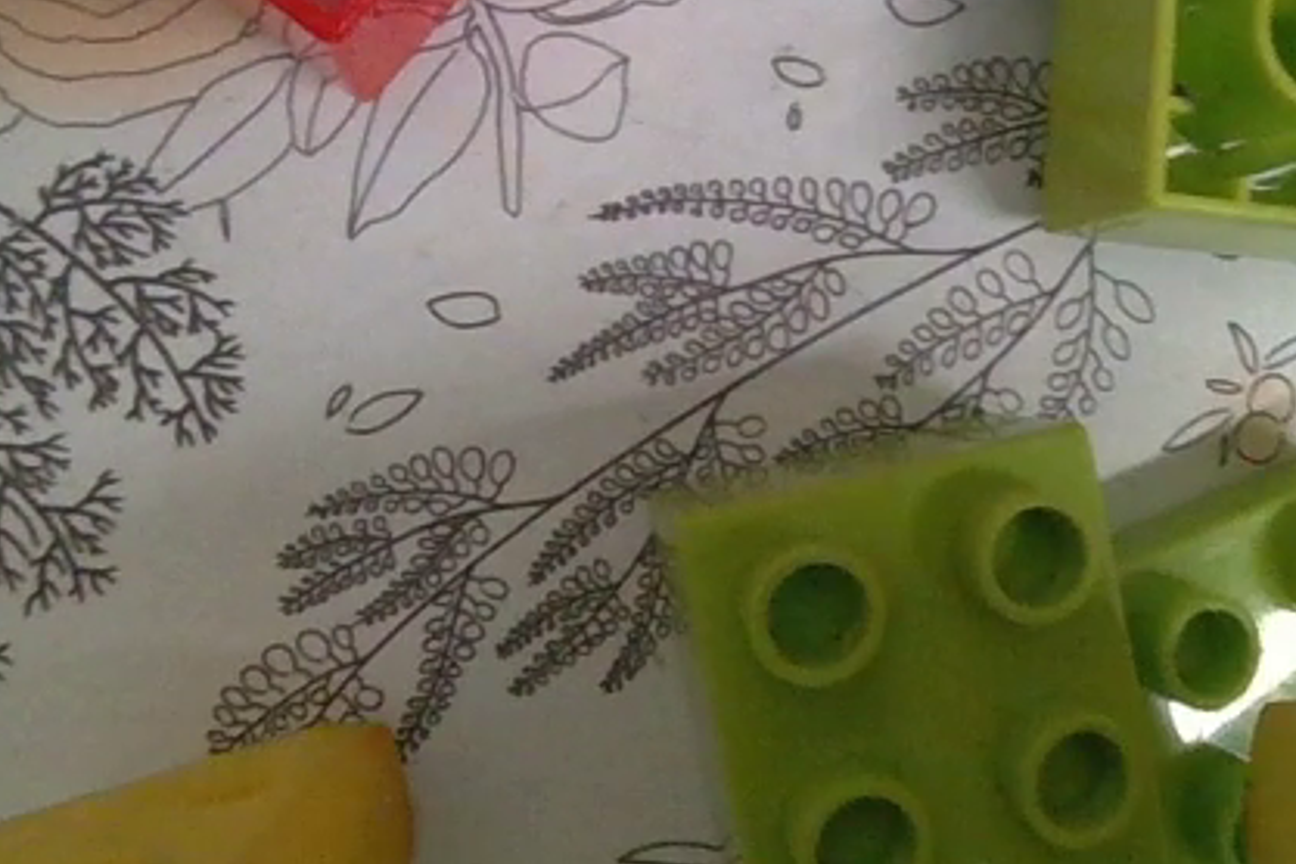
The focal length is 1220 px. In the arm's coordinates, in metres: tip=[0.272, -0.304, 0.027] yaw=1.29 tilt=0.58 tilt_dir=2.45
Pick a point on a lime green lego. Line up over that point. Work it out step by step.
Lime green lego: at (921, 778)
Going straight down, the gripper lands at: (826, 774)
Gap right in the picture ~ 0.005 m
Gap up in the picture ~ 0.002 m
Picture right, in the arm's axes = (cos(yaw), sin(yaw)) = (cos(1.29), sin(1.29)) = (0.277, 0.961)
Picture up, in the arm's axes = (-sin(yaw), cos(yaw)) = (-0.961, 0.277)
Move = gap right * picture right + gap up * picture up = 0.005 * (0.277, 0.961) + 0.002 * (-0.961, 0.277) = (-0.001, 0.005) m
Goal = tip + move = (0.272, -0.304) + (-0.001, 0.005) = (0.271, -0.299) m
Distance to move = sqrt((-0.001)**2 + 0.005**2) = 0.005 m
Already lined up (within 0.02 m)? 0.005 < 0.02, so yes
